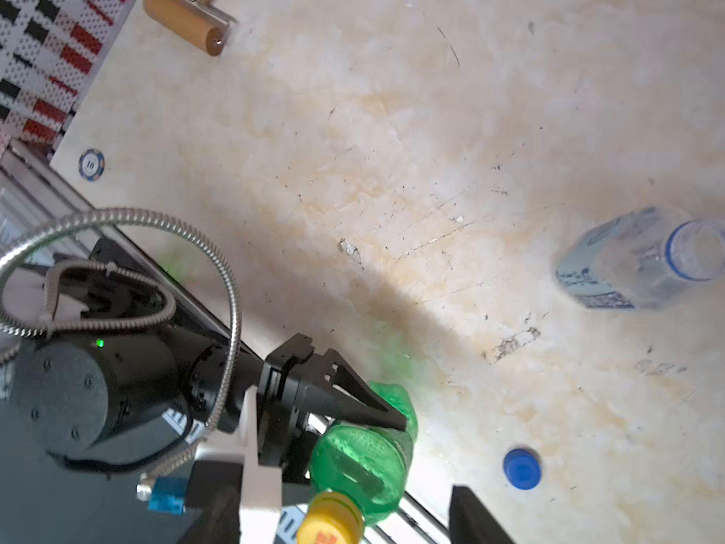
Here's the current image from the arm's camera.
Operator: After mirroring the image horizontally, which of the two has the larger x coordinate, the blue cap near (x=523, y=469) or the translucent green bottle near (x=360, y=460)?
Robot: The translucent green bottle
Operator: If a cursor moved straight across the picture from right to left, would it pass the blue cap near (x=523, y=469) before the translucent green bottle near (x=360, y=460)?
Robot: Yes
